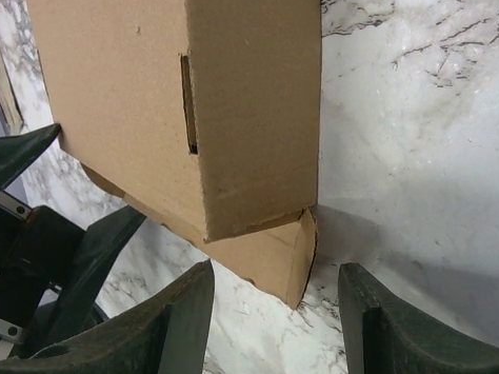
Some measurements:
Question: How far forward, along the gripper's axis, is the cardboard at (181, 67) from the tips of the jaws? Roughly is fine. Reply in plain English.
Answer: Roughly 32 millimeters.

Question: What lateral offset do the fingertips have to make up to be aligned with the cardboard at (181, 67)? Roughly is fine. Reply in plain English.
Answer: Best guess: 26 millimeters left.

